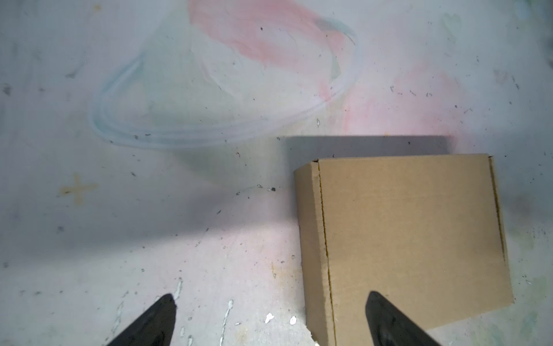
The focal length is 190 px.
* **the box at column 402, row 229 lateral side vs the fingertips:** Right
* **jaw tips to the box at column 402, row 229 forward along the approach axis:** 7.2 cm
